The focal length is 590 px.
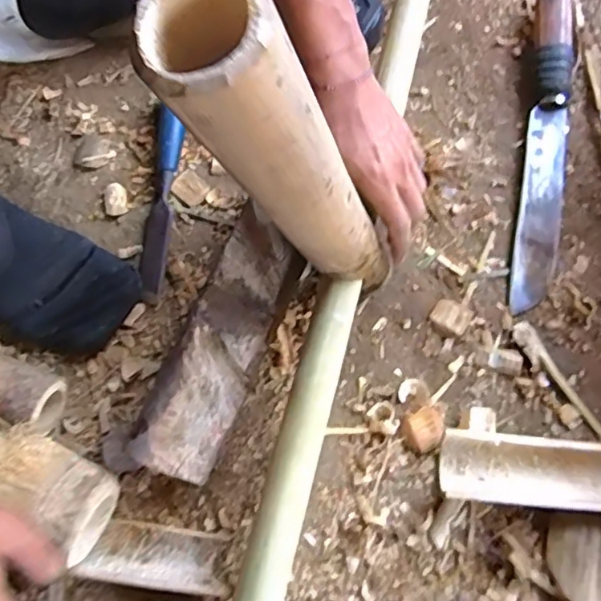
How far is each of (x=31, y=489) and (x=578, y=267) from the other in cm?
48.7

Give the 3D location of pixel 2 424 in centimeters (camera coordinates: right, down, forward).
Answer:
(-22.9, 9.4, 47.1)

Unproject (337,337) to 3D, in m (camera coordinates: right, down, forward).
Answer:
(0.029, 0.028, 0.459)

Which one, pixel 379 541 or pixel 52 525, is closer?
pixel 52 525

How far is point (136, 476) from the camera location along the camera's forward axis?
50.8cm

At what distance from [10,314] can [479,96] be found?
493 millimetres

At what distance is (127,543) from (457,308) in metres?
0.337

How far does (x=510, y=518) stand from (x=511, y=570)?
0.037 metres

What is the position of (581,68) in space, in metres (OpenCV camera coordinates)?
(0.289, -0.239, 0.578)

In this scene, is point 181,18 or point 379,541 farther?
point 379,541

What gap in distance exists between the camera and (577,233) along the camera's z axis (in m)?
0.542

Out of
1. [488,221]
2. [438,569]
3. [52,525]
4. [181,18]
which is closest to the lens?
[181,18]

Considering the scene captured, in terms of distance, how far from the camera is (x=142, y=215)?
56.7 centimetres

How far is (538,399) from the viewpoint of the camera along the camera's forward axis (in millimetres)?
508

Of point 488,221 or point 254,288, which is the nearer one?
point 254,288

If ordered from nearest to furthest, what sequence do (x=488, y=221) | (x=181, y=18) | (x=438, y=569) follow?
1. (x=181, y=18)
2. (x=438, y=569)
3. (x=488, y=221)

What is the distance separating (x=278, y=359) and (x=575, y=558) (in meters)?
0.283

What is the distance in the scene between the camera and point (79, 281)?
525mm

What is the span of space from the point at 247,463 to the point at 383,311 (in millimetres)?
176

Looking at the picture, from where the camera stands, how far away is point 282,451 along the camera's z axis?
1.487 ft

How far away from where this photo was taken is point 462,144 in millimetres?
572

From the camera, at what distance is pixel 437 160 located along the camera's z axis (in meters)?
0.551

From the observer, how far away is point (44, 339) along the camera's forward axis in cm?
52.7
